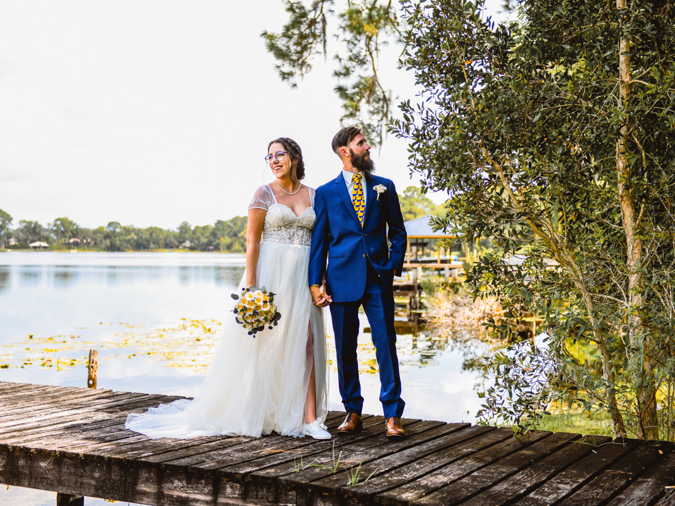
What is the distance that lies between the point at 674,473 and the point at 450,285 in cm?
1786

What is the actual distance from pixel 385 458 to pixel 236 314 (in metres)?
1.36

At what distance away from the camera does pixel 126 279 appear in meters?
46.4

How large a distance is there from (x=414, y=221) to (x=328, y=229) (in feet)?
86.9

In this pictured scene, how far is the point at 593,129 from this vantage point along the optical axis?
317cm

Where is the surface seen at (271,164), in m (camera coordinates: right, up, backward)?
(-0.47, 0.63, -3.92)

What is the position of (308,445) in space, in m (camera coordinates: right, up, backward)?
(-0.18, -1.21, -3.44)

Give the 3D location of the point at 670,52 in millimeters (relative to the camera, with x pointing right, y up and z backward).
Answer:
(1823, 1100, -2939)

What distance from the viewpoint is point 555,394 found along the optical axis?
129 inches

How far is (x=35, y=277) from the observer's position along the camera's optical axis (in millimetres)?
45520

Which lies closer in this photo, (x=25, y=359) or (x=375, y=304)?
(x=375, y=304)

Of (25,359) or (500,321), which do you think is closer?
(500,321)

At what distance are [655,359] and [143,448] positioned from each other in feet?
10.00

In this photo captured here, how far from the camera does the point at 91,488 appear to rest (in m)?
3.28

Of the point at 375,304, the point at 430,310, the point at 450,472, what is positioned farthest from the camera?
the point at 430,310

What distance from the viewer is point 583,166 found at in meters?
3.32

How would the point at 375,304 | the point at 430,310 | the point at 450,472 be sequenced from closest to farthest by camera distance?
the point at 450,472
the point at 375,304
the point at 430,310

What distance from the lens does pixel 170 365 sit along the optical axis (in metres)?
13.6

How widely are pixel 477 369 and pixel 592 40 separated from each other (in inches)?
429

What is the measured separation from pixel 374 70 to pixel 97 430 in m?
7.40

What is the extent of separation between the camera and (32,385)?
18.2 ft

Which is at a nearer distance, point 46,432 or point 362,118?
point 46,432

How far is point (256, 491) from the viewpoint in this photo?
9.33 feet
